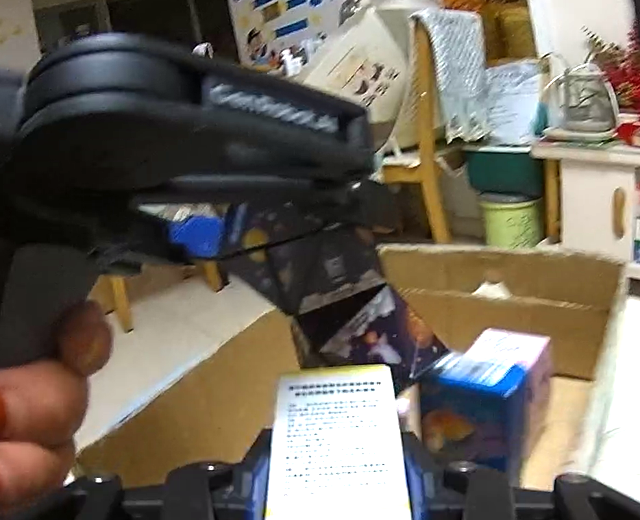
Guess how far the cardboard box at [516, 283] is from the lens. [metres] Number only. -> 0.34
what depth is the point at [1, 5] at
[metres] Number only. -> 2.62
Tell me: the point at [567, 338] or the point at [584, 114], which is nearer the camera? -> point at [567, 338]
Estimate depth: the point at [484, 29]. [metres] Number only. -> 1.60
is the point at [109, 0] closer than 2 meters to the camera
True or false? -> false
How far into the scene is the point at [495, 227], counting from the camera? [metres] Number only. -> 1.55
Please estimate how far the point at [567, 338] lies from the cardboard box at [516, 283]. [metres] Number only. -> 0.05
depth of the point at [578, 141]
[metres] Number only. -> 1.25
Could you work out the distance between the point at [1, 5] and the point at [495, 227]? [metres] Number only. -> 3.31
